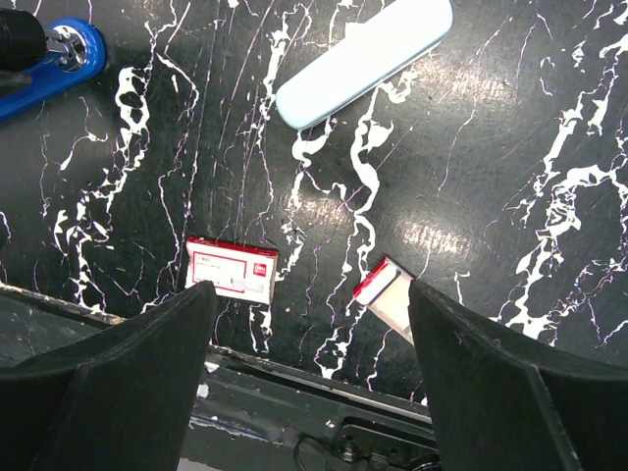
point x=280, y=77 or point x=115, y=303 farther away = point x=115, y=303
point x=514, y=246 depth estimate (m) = 0.269
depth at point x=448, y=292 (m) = 0.286
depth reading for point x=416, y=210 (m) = 0.269
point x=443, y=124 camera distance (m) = 0.249
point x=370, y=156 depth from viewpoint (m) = 0.262
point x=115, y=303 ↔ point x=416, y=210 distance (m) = 0.259
